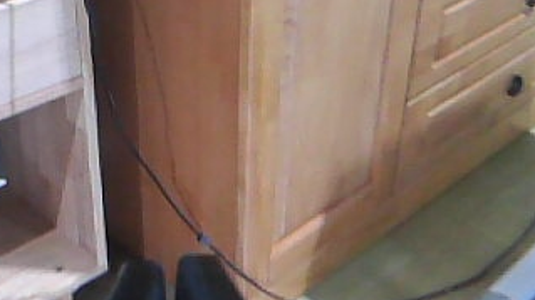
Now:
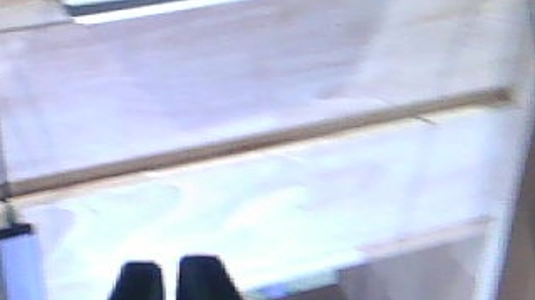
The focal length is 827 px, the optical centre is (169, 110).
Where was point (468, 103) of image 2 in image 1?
out of view
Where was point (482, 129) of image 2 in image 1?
[52, 6]
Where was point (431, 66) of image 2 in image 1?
out of view
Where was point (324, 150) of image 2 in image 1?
out of view
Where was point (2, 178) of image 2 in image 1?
out of view
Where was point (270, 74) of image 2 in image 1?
out of view
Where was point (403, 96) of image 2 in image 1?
out of view
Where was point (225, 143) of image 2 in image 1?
out of view
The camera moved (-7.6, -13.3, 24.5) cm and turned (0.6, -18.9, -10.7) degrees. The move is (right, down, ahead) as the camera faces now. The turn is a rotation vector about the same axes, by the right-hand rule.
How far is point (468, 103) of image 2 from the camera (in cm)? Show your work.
Match in image 1: out of view, so can't triangulate
Depth by eye: about 79.4 cm
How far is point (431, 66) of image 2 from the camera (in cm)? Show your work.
Match in image 1: out of view, so can't triangulate
Depth by eye: about 75.1 cm
